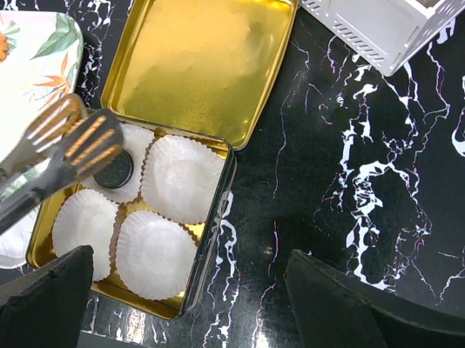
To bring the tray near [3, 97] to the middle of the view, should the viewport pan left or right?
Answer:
left
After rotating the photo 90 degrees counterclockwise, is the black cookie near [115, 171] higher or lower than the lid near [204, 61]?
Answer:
lower
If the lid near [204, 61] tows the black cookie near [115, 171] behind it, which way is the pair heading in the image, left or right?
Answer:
right
